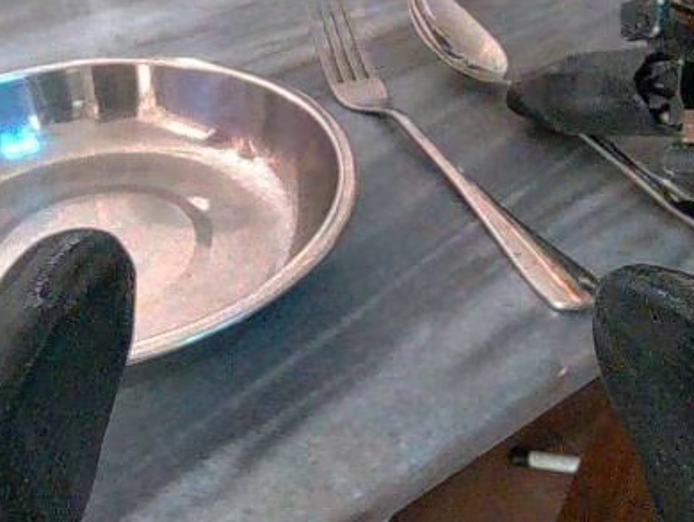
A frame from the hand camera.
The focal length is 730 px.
Point (687, 97) lies at roughly 224 mm from the camera.
The estimated depth of point (467, 50) from the camera is 338 mm.
Measured from the camera, point (299, 120) is 250 mm away.
The camera is separated from point (77, 237) by 89 mm.
In this image, the depth of point (95, 129) is roughly 266 mm.
Point (239, 102) sits deeper in the scene than point (264, 503), by 93 mm.
Going straight from point (95, 129) to point (264, 503) covers 162 mm.
